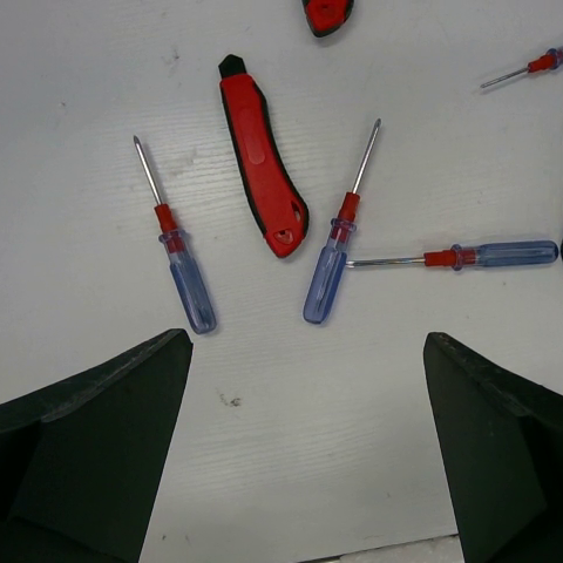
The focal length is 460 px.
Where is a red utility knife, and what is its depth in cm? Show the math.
Location: (278, 208)
Endpoints: (223, 61), (294, 249)
Size in the image = √((294 − 223)² + (249 − 61)²) = 201 px
Actual size ≈ 15.4 cm
Depth = focal length × actual size ÷ size in the image = 460 × 15.4 ÷ 201 = 35.2 cm
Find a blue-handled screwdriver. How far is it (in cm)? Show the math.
Location: (331, 264)
Endpoints: (313, 323), (374, 123)
Size in the image = √((374 − 313)² + (323 − 123)²) = 209 px
Actual size ≈ 16.2 cm
Depth = focal length × actual size ÷ size in the image = 460 × 16.2 ÷ 209 = 35.7 cm
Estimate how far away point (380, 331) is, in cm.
35.9
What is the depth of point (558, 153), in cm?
35.9
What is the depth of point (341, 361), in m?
0.359
